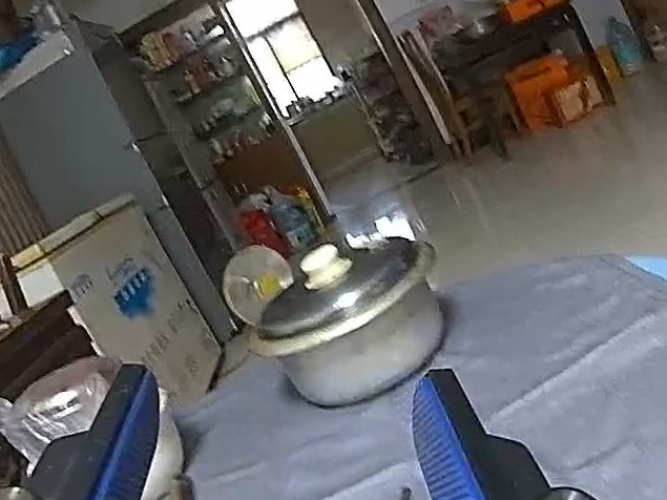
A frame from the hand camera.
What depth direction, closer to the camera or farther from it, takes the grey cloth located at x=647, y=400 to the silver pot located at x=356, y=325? Farther
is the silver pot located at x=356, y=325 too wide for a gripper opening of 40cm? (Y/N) N
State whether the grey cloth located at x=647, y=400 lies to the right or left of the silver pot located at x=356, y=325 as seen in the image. Right
